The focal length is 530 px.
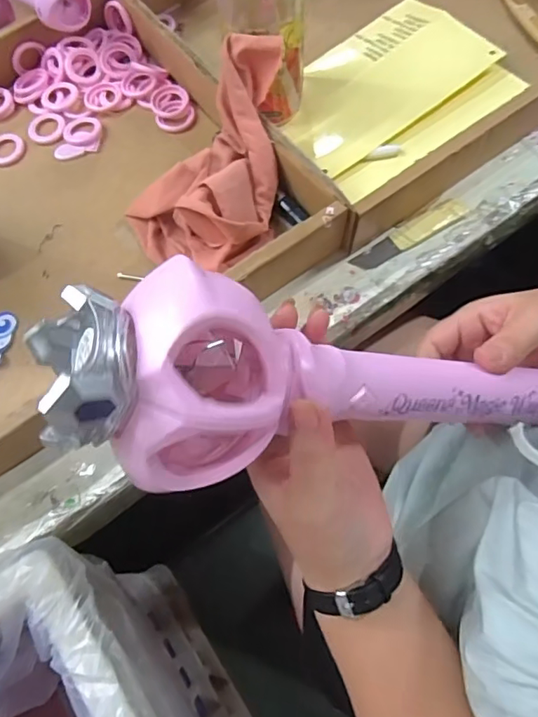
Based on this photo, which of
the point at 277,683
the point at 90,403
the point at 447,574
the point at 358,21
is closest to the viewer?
the point at 90,403

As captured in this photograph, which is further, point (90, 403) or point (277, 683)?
point (277, 683)

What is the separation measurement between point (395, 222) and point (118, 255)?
23.5 cm

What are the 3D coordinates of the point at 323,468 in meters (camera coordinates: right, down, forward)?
(0.023, 0.048, 0.249)

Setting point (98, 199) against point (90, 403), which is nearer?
point (90, 403)

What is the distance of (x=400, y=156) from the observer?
466 mm

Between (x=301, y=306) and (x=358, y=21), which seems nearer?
(x=301, y=306)

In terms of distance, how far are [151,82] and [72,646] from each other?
47.5 centimetres

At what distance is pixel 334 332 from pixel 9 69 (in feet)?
1.383

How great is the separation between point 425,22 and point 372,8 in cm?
6.8

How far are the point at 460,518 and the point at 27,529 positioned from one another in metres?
0.287

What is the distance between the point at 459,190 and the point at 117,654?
431 millimetres

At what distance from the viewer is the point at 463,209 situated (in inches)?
17.64

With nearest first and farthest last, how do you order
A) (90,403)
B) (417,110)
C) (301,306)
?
1. (90,403)
2. (301,306)
3. (417,110)

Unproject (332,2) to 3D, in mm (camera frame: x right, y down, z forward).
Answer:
(64, -372, 537)

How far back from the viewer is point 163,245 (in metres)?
0.436

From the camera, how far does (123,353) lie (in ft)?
0.692

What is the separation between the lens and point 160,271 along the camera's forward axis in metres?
0.226

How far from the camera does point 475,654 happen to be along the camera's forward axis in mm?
267

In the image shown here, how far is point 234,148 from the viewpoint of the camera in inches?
16.64

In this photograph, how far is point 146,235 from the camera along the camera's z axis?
1.440 feet

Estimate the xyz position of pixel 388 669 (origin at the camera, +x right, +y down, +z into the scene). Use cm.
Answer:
(6.0, 16.0, 29.8)

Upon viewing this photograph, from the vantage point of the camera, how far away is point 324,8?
1.747 ft
